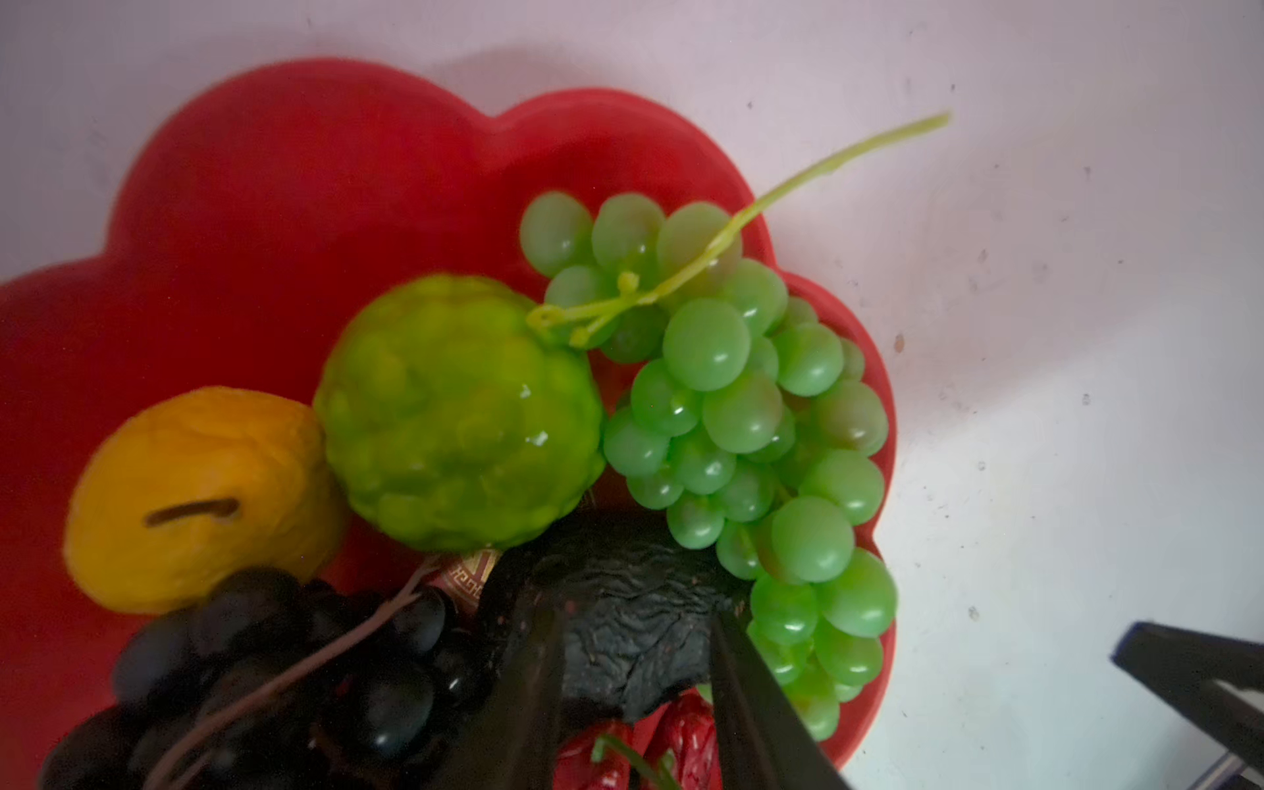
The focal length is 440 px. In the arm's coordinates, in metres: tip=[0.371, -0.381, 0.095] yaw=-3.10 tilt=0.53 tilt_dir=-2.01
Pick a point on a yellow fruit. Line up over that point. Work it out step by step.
Yellow fruit: pixel (208, 492)
Where the gripper would land: (605, 587)
Gap right in the picture ≈ -0.084 m
Gap up in the picture ≈ 0.032 m
Picture right, in the arm's axes = (cos(yaw), sin(yaw)) = (cos(-3.10), sin(-3.10)) = (-0.999, -0.042)
Picture up, in the arm's axes = (-sin(yaw), cos(yaw)) = (0.042, -0.999)
Move = gap right × picture right + gap up × picture up = -0.084 × (-0.999, -0.042) + 0.032 × (0.042, -0.999) = (0.085, -0.028) m
Target = tip + move = (0.371, -0.381) + (0.085, -0.028) = (0.456, -0.409) m
Distance to move = √(0.085² + (-0.028)²) = 0.089 m
Lined up before moving (within 0.02 m)? 0.089 ≥ 0.02, so no
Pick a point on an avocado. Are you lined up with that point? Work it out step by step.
Avocado: pixel (638, 590)
Where the gripper would land: (605, 587)
Gap right in the picture ≈ 0.010 m
Gap up in the picture ≈ -0.003 m
Picture right, in the arm's axes = (cos(yaw), sin(yaw)) = (cos(-3.10), sin(-3.10)) = (-0.999, -0.042)
Picture up, in the arm's axes = (-sin(yaw), cos(yaw)) = (0.042, -0.999)
Move = gap right × picture right + gap up × picture up = 0.010 × (-0.999, -0.042) + (-0.003) × (0.042, -0.999) = (-0.010, 0.003) m
Target = tip + move = (0.371, -0.381) + (-0.010, 0.003) = (0.361, -0.378) m
Distance to move = √((-0.010)² + 0.003²) = 0.010 m
Lined up (within 0.02 m)? 0.010 < 0.02, so yes
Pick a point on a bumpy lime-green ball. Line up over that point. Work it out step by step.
Bumpy lime-green ball: pixel (458, 409)
Where the gripper would land: (605, 587)
Gap right in the picture ≈ -0.035 m
Gap up in the picture ≈ 0.046 m
Picture right, in the arm's axes = (cos(yaw), sin(yaw)) = (cos(-3.10), sin(-3.10)) = (-0.999, -0.042)
Picture up, in the arm's axes = (-sin(yaw), cos(yaw)) = (0.042, -0.999)
Move = gap right × picture right + gap up × picture up = -0.035 × (-0.999, -0.042) + 0.046 × (0.042, -0.999) = (0.037, -0.044) m
Target = tip + move = (0.371, -0.381) + (0.037, -0.044) = (0.408, -0.425) m
Distance to move = √(0.037² + (-0.044)²) = 0.057 m
Lined up before moving (within 0.02 m)? 0.057 ≥ 0.02, so no
